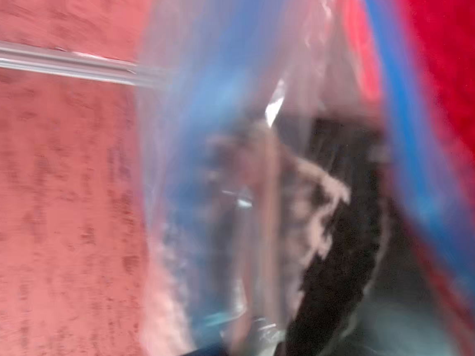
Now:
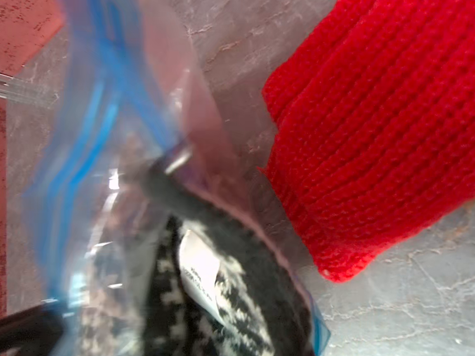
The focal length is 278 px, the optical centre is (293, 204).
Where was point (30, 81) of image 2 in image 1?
[143, 64]
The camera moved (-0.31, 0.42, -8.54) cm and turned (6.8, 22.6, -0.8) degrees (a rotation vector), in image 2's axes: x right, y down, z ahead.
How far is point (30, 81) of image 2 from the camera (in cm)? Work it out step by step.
Same point in image 1: (143, 64)
Lens distortion: small, but non-square pixels can throw off triangulation
Depth ≈ 49.6 cm
